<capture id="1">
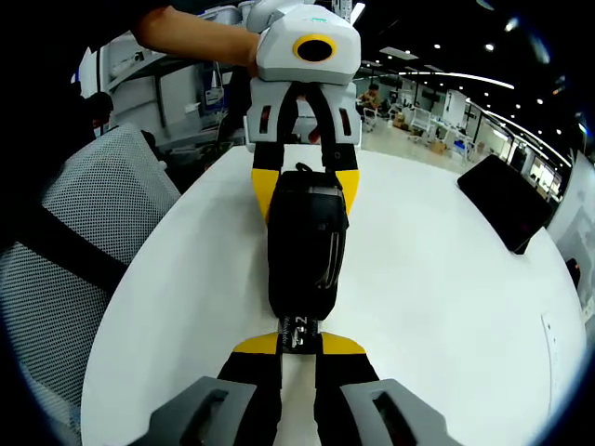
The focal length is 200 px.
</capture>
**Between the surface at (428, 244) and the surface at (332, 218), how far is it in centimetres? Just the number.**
17.0

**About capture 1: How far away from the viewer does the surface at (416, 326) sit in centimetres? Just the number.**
13.4

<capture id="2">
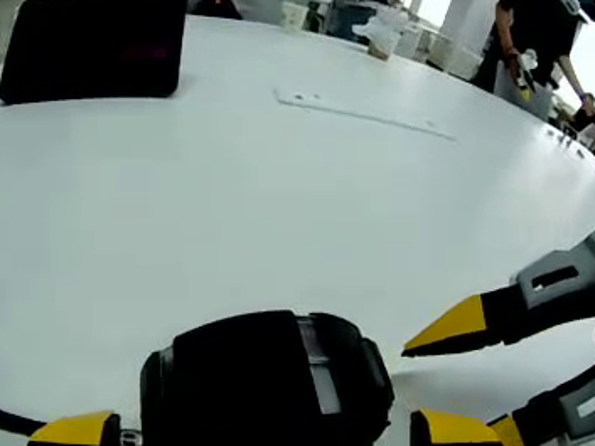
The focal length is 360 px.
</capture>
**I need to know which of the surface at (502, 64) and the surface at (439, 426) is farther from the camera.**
surface at (502, 64)

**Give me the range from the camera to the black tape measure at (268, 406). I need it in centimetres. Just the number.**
8.2

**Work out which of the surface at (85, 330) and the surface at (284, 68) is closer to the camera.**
surface at (85, 330)

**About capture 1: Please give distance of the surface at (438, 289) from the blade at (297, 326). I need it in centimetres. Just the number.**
14.8

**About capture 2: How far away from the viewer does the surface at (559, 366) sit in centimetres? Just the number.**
22.9

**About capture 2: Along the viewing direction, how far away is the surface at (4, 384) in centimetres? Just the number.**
12.1

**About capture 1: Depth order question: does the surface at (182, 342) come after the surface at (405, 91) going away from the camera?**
no

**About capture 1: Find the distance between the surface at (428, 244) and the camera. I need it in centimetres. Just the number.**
20.5

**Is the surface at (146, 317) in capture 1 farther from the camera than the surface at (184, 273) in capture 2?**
no

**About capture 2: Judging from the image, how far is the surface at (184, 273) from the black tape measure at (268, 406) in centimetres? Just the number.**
14.3

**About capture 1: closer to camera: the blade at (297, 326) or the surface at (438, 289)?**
blade at (297, 326)

